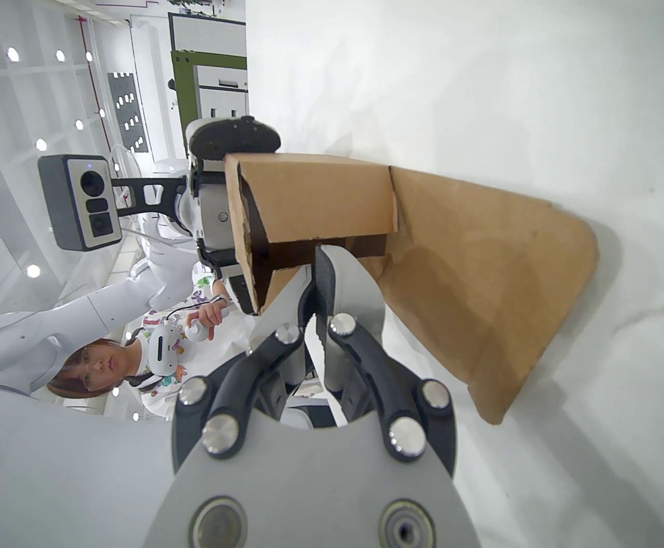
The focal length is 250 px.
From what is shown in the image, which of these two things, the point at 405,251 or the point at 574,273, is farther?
the point at 405,251

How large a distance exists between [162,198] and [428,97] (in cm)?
23.0

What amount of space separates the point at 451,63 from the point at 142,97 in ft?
22.50

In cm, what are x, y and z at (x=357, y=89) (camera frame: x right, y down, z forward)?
(1.9, -10.3, 14.8)

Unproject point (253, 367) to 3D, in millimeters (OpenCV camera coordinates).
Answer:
(-21, 32, 71)

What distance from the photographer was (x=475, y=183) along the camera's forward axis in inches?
3.35

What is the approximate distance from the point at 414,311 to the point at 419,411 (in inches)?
2.70

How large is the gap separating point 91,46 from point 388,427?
753.0 centimetres

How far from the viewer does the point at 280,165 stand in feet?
0.37

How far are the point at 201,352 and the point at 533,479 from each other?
91.4 cm

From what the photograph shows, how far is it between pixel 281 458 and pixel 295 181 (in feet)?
0.34

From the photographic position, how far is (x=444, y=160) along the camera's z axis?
9.7cm

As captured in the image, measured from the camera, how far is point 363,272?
0.10 m

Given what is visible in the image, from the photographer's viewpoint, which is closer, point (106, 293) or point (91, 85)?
point (106, 293)

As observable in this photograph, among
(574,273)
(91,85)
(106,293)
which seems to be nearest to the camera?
(574,273)

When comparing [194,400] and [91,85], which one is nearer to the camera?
[194,400]

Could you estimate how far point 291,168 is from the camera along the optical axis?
11.4 centimetres

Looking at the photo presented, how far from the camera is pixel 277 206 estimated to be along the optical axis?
0.374ft

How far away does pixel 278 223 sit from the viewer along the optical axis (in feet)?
0.38

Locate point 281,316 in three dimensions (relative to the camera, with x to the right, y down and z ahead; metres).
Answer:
(-0.017, 0.023, 0.094)

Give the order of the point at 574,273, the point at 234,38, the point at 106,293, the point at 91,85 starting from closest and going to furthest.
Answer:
the point at 574,273, the point at 106,293, the point at 234,38, the point at 91,85

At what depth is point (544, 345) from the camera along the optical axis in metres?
0.07

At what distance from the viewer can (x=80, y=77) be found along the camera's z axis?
4409 millimetres
